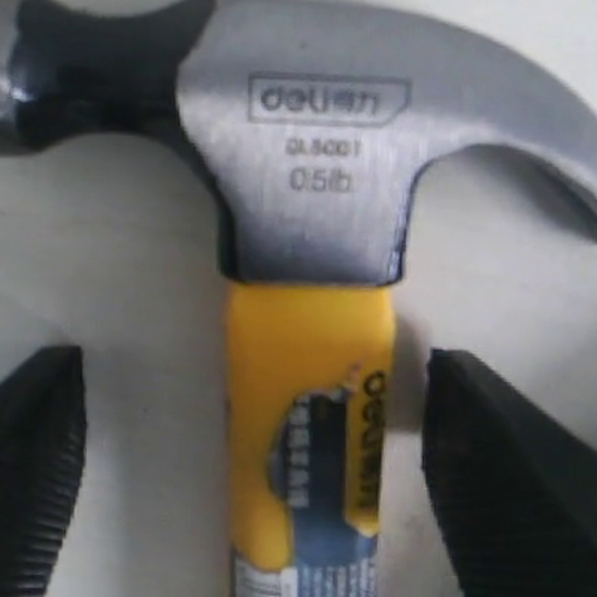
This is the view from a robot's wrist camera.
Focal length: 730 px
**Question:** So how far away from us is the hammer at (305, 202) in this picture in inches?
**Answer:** about 3.7 inches

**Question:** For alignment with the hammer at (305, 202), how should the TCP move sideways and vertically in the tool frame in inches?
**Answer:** right by 0.2 inches / up by 1.5 inches

